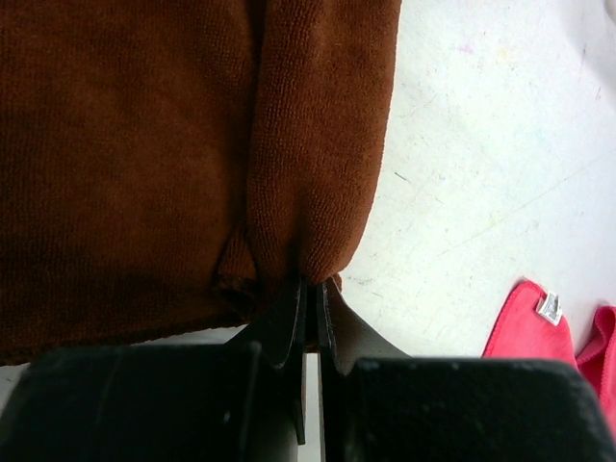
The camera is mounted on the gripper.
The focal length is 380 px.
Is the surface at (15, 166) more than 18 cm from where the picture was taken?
no
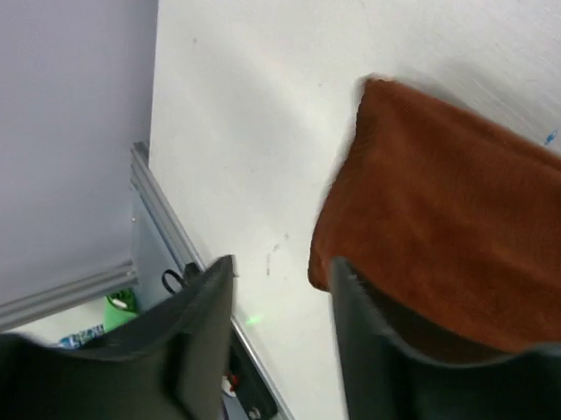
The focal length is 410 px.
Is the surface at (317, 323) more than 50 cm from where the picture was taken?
no
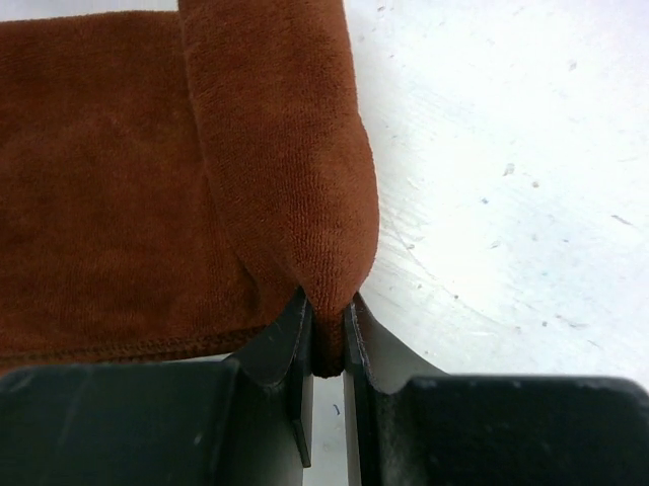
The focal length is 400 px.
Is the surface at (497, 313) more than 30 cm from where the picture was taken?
no
